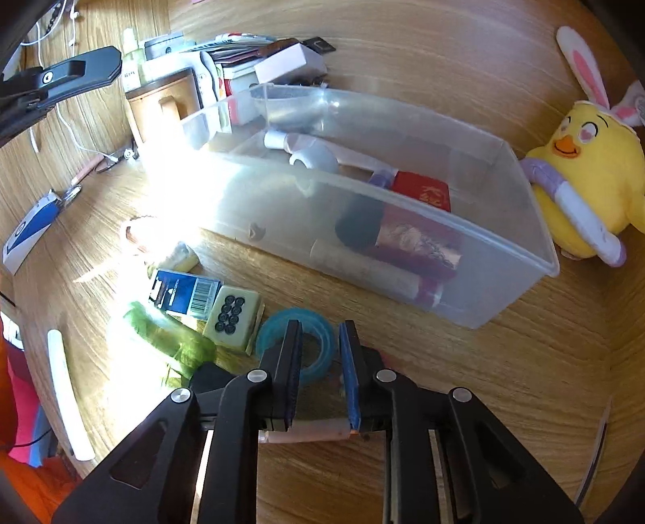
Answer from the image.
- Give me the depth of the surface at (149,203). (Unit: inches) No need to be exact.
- 8 inches
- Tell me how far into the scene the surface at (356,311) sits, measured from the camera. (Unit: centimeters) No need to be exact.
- 14 centimeters
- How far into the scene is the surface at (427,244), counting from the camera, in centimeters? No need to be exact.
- 10 centimeters
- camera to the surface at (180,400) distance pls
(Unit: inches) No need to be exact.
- 2 inches
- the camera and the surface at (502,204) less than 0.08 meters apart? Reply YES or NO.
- NO
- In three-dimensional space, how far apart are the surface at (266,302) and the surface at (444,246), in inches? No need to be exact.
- 4 inches
